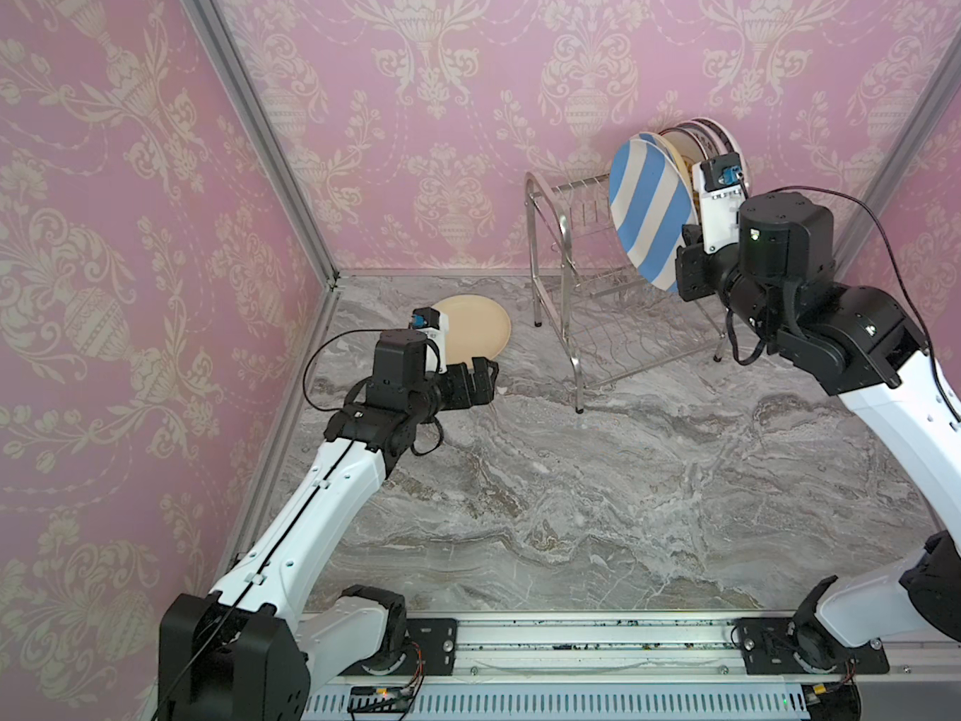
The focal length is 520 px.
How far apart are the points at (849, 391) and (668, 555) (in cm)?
51.9
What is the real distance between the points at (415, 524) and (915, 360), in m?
0.754
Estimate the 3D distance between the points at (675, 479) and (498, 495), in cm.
30.8
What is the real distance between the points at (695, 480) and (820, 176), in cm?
66.4
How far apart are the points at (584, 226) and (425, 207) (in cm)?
34.9
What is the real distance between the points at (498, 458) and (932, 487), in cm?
67.0
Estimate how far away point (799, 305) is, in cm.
43.0
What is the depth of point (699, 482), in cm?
91.3
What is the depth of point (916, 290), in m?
0.999
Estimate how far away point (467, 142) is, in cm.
101.3
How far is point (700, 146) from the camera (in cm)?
76.3
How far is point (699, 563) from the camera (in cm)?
82.9
